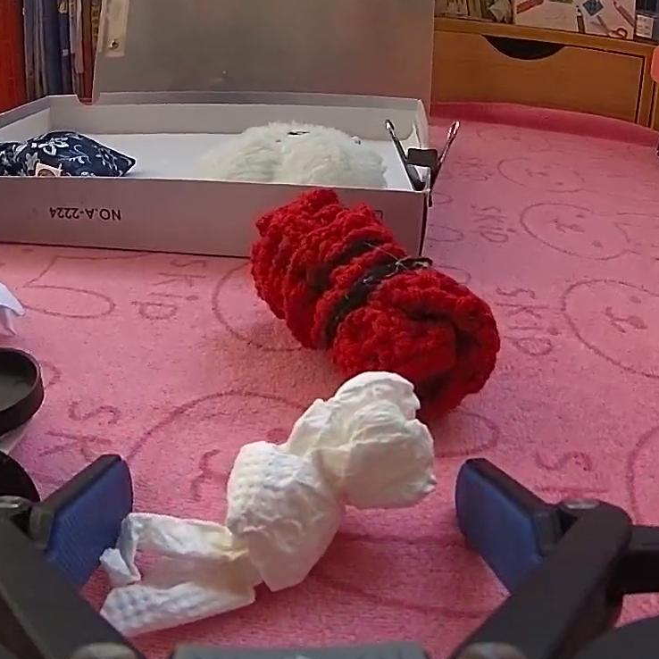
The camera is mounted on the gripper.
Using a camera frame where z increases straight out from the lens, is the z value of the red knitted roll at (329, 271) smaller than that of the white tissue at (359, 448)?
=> no
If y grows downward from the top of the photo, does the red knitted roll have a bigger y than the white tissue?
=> no
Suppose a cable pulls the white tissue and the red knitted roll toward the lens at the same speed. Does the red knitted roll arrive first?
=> no
